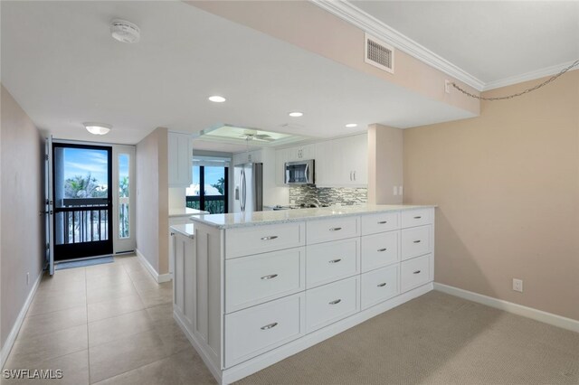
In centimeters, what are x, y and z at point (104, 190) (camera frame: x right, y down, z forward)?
(-344, -4, 534)

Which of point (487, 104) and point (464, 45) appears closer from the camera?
point (464, 45)

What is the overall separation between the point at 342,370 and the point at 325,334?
409 millimetres

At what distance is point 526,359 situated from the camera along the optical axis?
2.19 meters

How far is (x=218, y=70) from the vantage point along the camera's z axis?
194 cm

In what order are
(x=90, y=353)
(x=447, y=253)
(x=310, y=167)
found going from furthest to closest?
(x=310, y=167)
(x=447, y=253)
(x=90, y=353)

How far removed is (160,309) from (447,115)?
377cm

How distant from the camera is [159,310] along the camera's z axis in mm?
3027

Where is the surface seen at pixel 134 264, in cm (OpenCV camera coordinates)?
(-259, 120, 479)

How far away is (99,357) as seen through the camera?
220cm

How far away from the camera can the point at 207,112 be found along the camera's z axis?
10.1ft

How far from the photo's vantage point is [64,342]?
2.38m

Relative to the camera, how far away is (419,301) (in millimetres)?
3285

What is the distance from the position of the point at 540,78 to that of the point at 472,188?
4.02ft

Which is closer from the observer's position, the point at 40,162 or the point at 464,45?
the point at 464,45

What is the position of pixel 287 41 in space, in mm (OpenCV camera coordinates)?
(-12, -819, 1552)

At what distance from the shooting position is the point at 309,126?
384 centimetres

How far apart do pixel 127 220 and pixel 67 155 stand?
151cm

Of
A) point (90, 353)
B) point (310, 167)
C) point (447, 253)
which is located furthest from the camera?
point (310, 167)

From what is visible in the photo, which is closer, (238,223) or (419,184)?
(238,223)

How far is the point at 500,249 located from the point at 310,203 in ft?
10.4

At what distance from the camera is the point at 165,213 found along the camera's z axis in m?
3.93

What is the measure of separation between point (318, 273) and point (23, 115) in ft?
11.1
